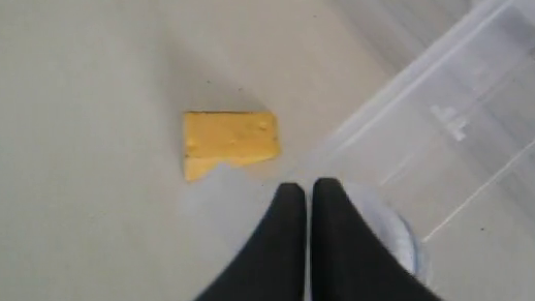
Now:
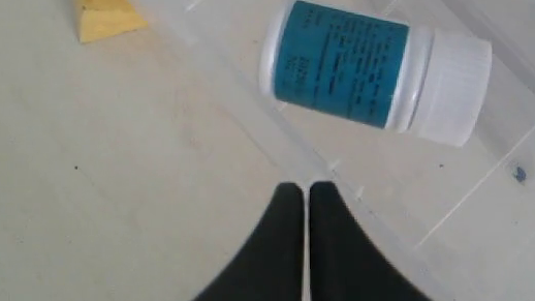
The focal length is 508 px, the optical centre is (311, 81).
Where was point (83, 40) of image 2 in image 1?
[188, 179]
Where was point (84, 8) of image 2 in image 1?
[187, 156]
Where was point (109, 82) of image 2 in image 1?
[207, 222]
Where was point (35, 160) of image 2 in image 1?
[135, 298]
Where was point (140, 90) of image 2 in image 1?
[234, 232]
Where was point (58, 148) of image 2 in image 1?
[156, 287]
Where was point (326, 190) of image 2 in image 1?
on the gripper
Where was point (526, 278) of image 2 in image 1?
out of view
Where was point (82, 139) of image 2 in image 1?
[177, 279]
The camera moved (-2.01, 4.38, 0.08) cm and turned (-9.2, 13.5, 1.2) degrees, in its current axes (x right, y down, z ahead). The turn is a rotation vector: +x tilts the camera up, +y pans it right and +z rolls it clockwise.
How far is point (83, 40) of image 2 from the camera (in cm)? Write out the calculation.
In image 1: (188, 179)
Lens distortion: small
Without the rotation = (188, 179) rotated by (9.2, -13.5, -1.2) degrees = (56, 105)
Shift in y = 105 − 40 = 65 px
Pixels from centre = 105 − 81 = 24 px
Depth = (focal length × move down − pixels from centre × move ahead) ÷ shift = (508 × 4.38 − 24 × 0.08) ÷ 65 = (2225.04 − 1.92) ÷ 65 = 2223.12 ÷ 65 = 34.2 cm
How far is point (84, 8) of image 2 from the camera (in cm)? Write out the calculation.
In image 1: (187, 156)
Lens distortion: small
Without the rotation = (187, 156) rotated by (9.2, -13.5, -1.2) degrees = (53, 81)
Shift in y = 81 − 8 = 73 px
Pixels from centre = 81 − 81 = 0 px
Depth = (focal length × move down − pixels from centre × move ahead) ÷ shift = (508 × 4.38 − 0 × 0.08) ÷ 73 = (2225.04 − 0) ÷ 73 = 2225.04 ÷ 73 = 30.5 cm
